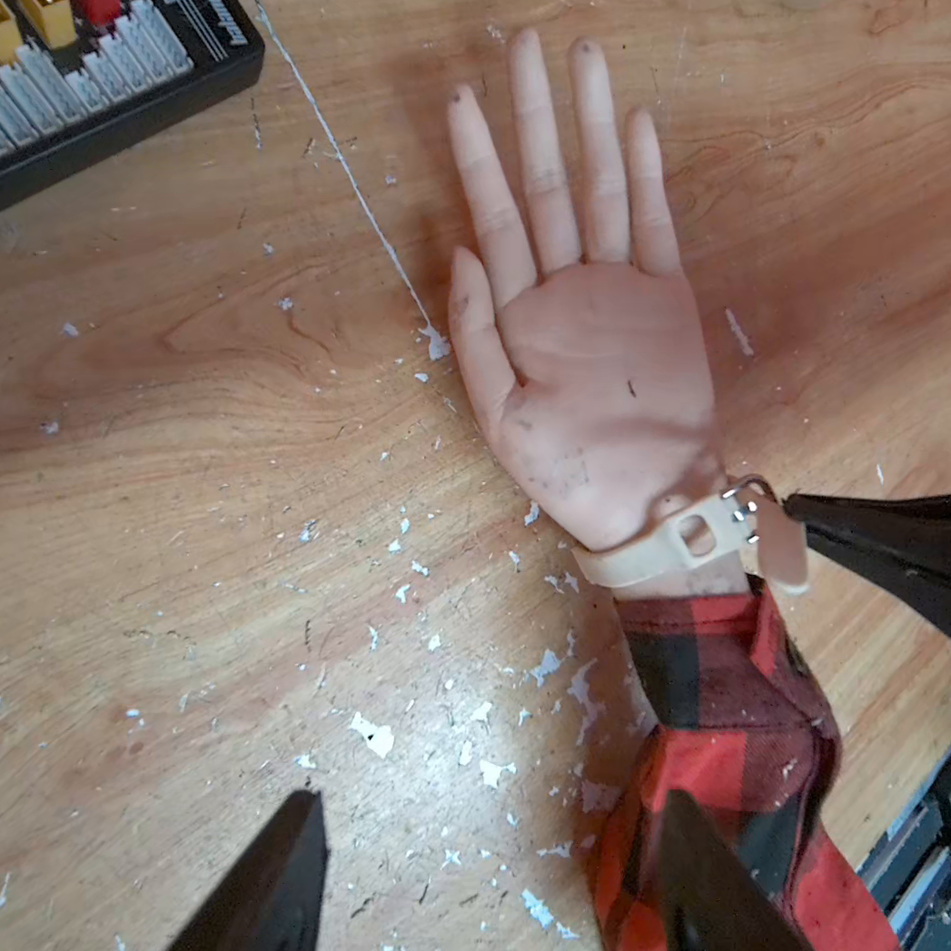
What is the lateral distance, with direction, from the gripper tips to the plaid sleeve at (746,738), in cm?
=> 9.1 cm right
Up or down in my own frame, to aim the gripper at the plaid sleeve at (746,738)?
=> down
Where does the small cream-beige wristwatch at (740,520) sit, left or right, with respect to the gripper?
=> right
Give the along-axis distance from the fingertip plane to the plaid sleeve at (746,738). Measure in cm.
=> 9.0 cm
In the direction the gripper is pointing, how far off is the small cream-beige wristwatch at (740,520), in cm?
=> 12.4 cm
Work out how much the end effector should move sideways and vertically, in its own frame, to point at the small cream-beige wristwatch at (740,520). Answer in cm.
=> 9.0 cm right / 2.3 cm down
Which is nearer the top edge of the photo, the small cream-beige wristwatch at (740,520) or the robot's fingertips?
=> the small cream-beige wristwatch at (740,520)
